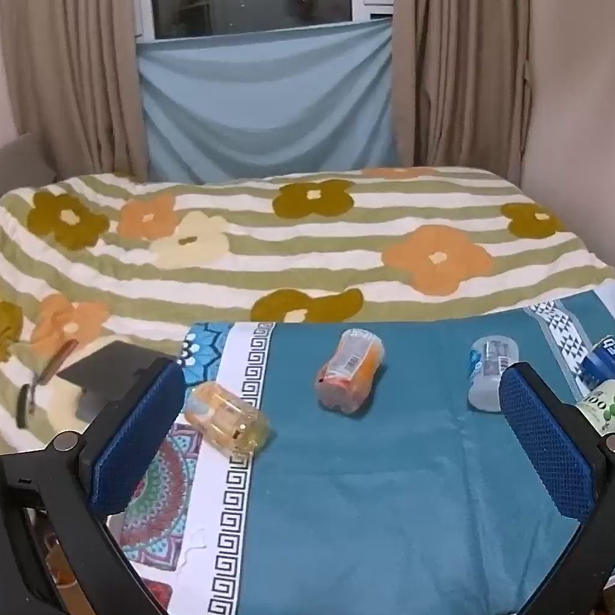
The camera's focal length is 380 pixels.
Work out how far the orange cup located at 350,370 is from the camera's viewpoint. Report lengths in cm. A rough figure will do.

38

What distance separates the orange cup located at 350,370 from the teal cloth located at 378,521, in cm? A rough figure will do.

16

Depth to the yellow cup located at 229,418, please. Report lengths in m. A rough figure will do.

0.34

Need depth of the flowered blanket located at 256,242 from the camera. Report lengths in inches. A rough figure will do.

40

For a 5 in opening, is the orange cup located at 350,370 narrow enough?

Yes.

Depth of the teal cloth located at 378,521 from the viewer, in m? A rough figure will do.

0.29

